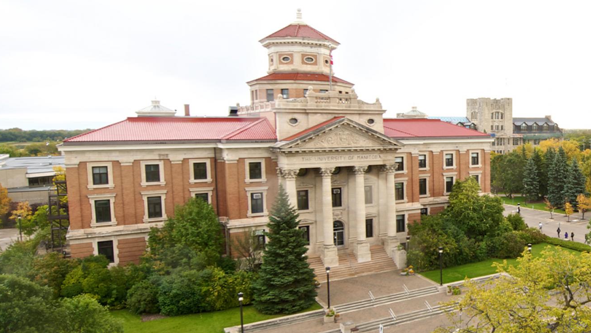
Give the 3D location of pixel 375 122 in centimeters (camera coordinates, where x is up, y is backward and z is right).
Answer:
(419, -4094, 764)

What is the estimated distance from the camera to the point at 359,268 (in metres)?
39.1

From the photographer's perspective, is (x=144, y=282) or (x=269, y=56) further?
(x=269, y=56)

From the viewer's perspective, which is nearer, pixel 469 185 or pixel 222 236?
pixel 222 236

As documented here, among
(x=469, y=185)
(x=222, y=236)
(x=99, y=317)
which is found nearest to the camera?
(x=99, y=317)

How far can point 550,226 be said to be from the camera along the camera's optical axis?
57.4 m

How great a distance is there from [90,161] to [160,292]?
12.4 meters

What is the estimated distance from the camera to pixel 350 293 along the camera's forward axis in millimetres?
34340

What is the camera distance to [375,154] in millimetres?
39985

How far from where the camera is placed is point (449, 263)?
1571 inches

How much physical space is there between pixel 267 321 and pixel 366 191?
17.7 m

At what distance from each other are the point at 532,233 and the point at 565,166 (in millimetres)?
28864

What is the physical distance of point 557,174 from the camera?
68.6 metres

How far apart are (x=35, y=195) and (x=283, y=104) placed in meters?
53.0

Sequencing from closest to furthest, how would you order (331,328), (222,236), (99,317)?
(99,317)
(331,328)
(222,236)

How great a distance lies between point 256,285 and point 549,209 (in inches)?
2203

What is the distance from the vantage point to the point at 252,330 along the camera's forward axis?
28701mm

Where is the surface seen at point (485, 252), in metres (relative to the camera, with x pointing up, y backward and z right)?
(-8.32, -41.62, 18.43)

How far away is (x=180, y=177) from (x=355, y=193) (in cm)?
1599

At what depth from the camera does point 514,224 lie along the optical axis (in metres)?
48.7

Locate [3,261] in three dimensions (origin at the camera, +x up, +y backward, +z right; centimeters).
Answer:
(-708, -3186, -2174)

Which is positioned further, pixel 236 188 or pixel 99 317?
pixel 236 188

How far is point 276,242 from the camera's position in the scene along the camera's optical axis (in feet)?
102
